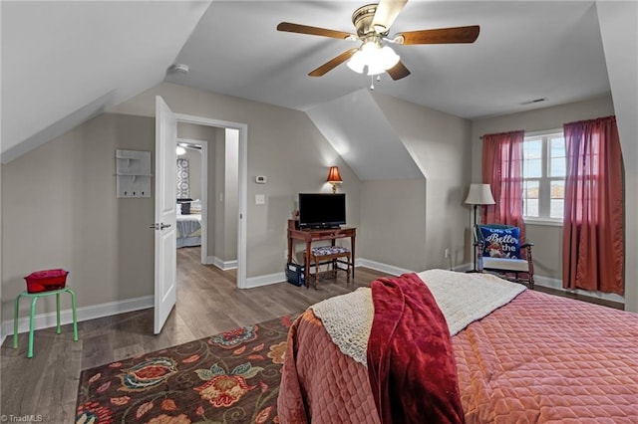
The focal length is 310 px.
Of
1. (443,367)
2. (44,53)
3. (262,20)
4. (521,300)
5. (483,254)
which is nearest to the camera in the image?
(443,367)

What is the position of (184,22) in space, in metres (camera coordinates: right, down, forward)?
(-0.85, -1.20, 1.94)

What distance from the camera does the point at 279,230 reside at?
169 inches

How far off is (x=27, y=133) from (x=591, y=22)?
3.94 m

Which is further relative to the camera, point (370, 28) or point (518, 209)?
point (518, 209)

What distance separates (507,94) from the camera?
3602 mm

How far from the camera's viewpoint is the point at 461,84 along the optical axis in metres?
3.31

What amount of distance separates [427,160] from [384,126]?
0.86 meters

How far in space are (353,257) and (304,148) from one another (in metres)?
1.74

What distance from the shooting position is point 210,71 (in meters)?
2.96

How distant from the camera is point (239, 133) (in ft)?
12.9

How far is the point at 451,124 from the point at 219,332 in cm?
424

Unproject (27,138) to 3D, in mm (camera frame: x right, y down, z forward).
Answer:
(-2089, -525, 2189)

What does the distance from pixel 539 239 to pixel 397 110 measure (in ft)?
8.76

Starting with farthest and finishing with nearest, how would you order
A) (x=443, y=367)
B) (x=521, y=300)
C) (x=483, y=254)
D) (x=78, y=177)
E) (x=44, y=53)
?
(x=483, y=254), (x=78, y=177), (x=521, y=300), (x=44, y=53), (x=443, y=367)

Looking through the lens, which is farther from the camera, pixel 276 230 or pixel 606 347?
pixel 276 230

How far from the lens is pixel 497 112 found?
4.44 m

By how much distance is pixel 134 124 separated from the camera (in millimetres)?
3078

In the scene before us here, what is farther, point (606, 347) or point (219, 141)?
point (219, 141)

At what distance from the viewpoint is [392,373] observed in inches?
42.1

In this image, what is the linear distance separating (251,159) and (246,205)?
1.96ft

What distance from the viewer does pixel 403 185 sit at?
15.2 ft

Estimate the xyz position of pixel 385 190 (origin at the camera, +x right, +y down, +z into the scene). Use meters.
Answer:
(1.05, -0.34, 4.86)
